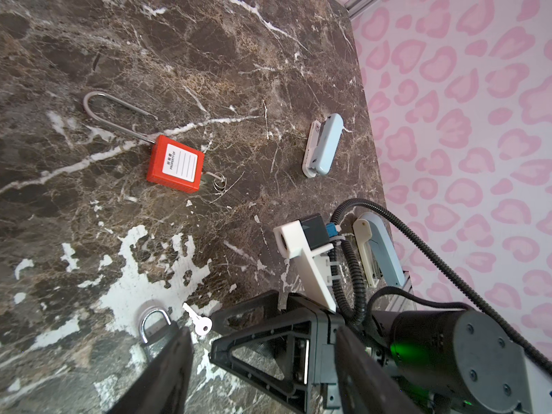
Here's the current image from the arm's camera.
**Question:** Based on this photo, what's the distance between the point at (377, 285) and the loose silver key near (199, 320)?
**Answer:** approximately 0.453 meters

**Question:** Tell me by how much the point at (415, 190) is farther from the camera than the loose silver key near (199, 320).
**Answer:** approximately 0.448 meters

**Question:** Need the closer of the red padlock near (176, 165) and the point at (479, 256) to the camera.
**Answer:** the red padlock near (176, 165)

